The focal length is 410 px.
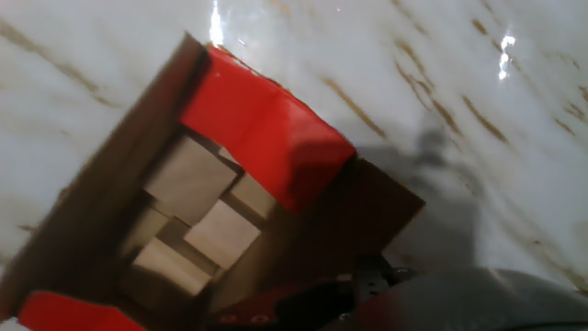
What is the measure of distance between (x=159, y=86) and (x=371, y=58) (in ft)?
0.798

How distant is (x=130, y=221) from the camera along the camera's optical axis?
0.407 metres

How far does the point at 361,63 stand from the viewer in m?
0.407

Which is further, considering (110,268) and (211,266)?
(110,268)

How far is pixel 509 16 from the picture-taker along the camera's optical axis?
1.348ft

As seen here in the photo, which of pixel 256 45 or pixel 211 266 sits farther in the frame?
pixel 256 45

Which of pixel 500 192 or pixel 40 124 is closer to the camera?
pixel 40 124

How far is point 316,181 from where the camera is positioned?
0.271 metres

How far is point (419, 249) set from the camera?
448 mm

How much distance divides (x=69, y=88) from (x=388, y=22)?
1.006ft

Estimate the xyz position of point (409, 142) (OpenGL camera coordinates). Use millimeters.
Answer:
(112, 25, -426)

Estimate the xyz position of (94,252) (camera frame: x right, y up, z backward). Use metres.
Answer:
(-0.195, -0.080, -0.396)

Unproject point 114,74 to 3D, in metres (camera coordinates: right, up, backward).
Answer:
(-0.173, 0.086, -0.388)

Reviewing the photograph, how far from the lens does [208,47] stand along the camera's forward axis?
0.846 feet

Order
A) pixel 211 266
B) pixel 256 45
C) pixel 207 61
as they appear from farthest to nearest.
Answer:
pixel 256 45 > pixel 211 266 > pixel 207 61

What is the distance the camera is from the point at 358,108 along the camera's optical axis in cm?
41.5

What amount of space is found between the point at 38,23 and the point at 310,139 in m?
0.288

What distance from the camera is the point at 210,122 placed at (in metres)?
0.280

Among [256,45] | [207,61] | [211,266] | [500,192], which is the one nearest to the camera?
[207,61]

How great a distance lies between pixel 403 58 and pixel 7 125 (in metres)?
0.381

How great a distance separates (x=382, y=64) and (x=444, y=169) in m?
0.127

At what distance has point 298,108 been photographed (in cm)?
26.7

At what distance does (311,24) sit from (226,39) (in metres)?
0.082
